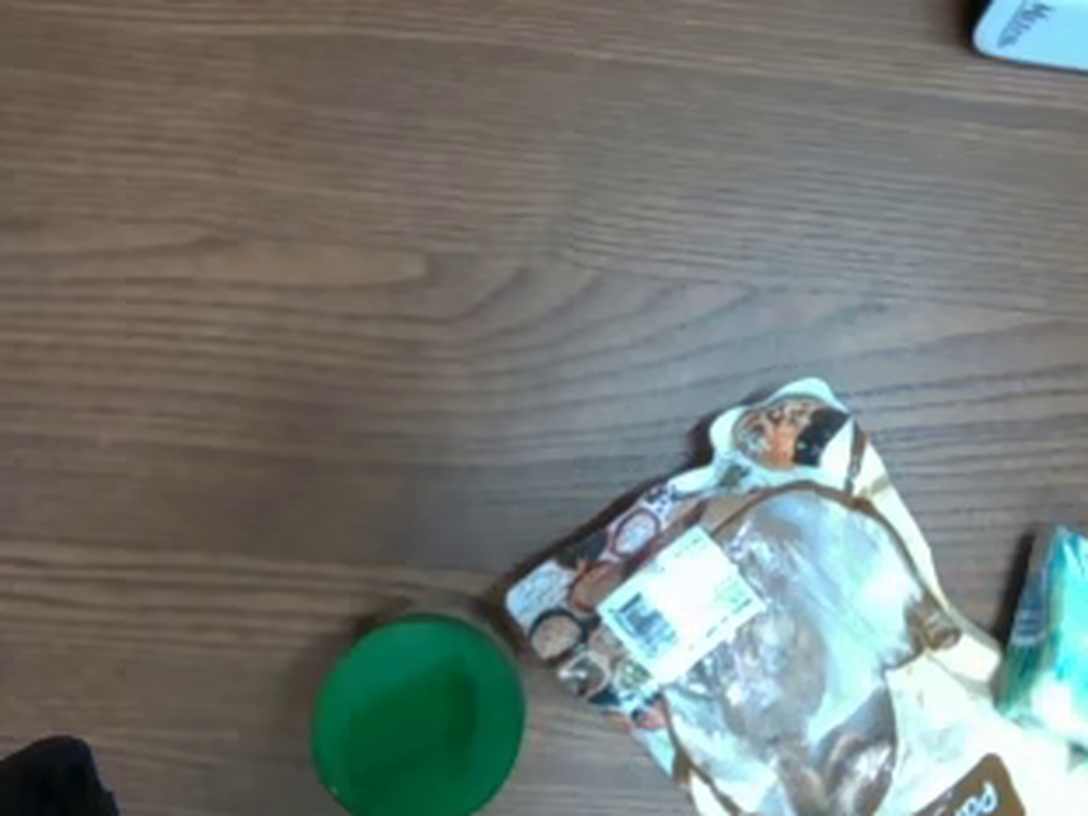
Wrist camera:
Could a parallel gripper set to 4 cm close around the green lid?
no
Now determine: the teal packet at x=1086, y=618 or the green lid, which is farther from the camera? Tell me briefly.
Farther: the teal packet
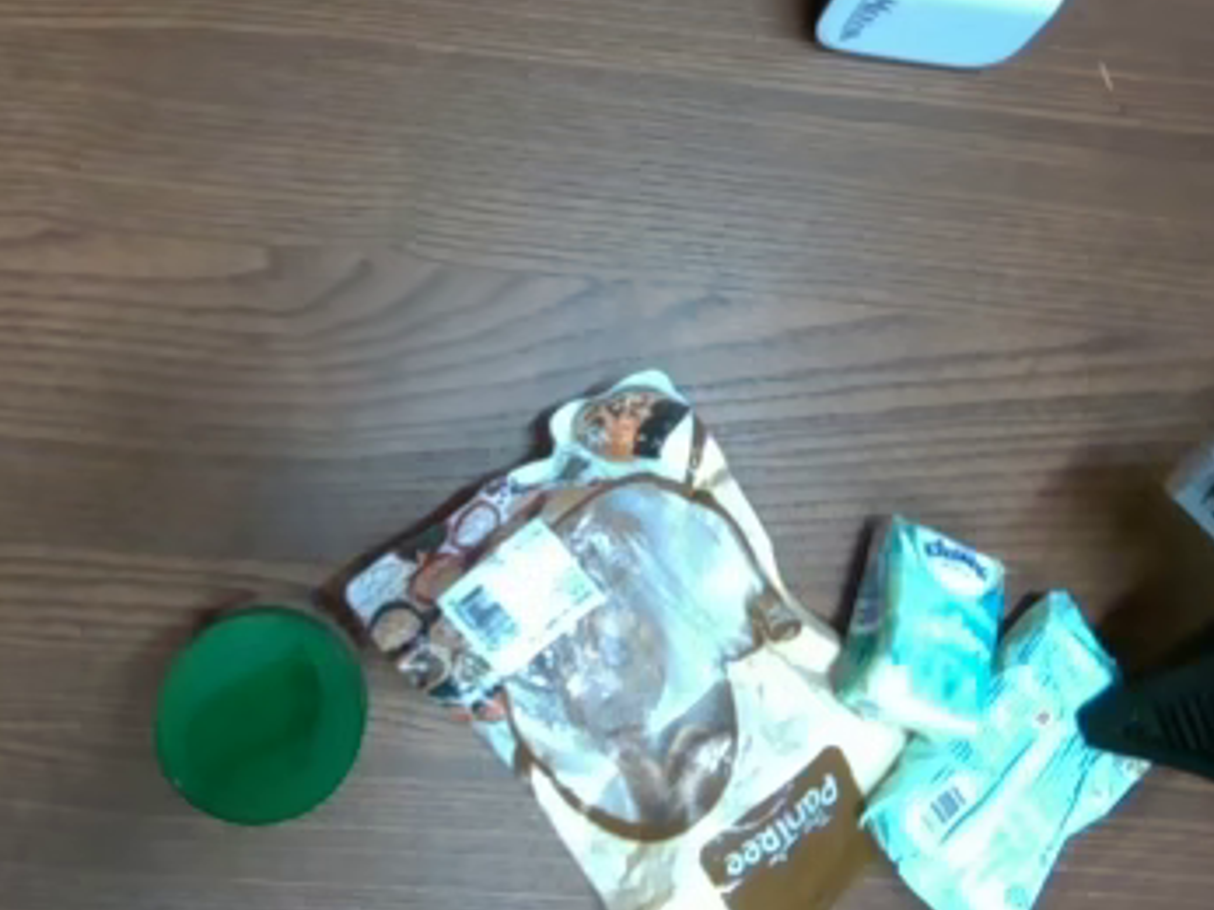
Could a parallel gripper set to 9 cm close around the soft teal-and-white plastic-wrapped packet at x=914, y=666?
yes
